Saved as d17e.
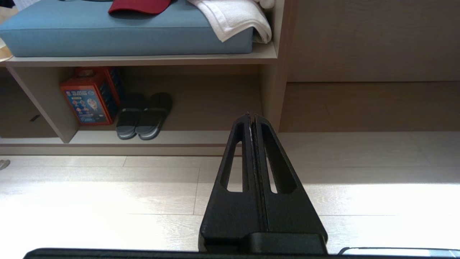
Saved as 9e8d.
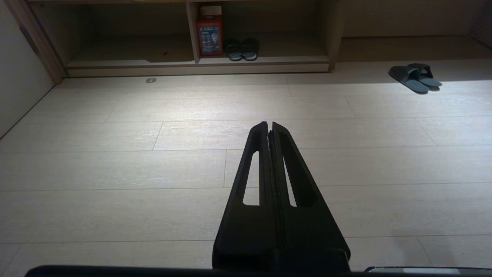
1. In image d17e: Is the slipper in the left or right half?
left
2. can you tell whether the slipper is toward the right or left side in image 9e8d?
right
